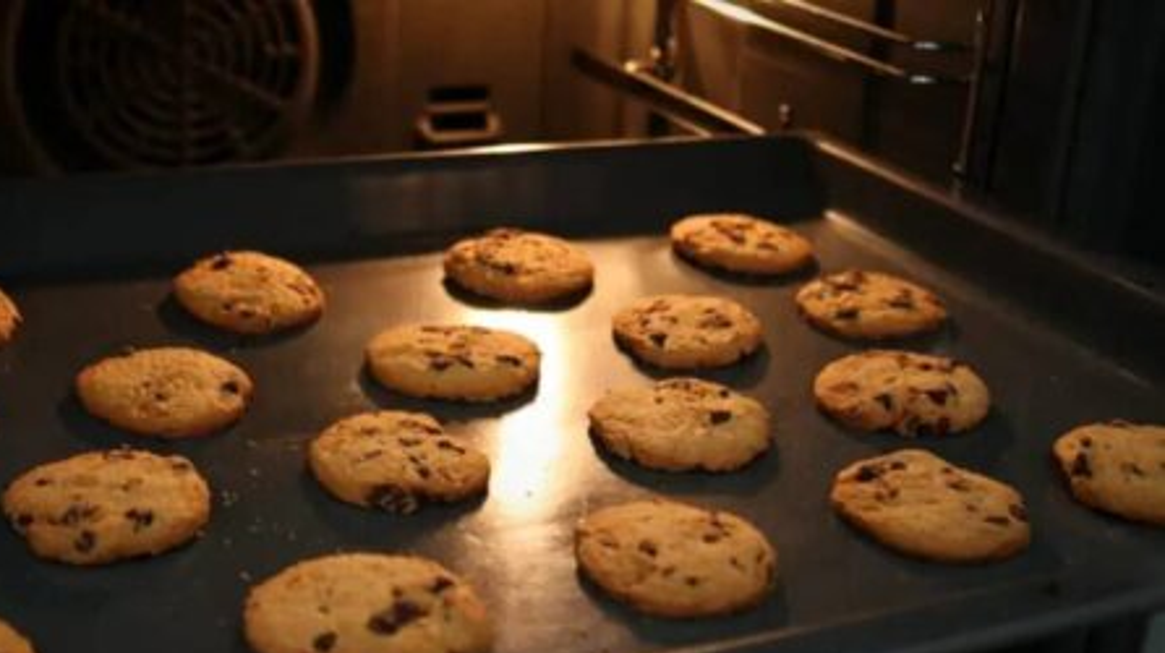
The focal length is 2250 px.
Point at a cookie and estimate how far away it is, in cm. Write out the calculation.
Pixel: (367, 622)
Edges: (246, 622), (489, 622)
Span in the image = 489 − 246 = 243 px
True span ≈ 6.9 cm
Depth = focal length × true span / span in the image = 2250 × 6.9 / 243 = 63.9 cm
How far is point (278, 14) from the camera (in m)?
0.915
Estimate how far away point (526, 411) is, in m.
0.786
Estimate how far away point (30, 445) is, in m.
0.753
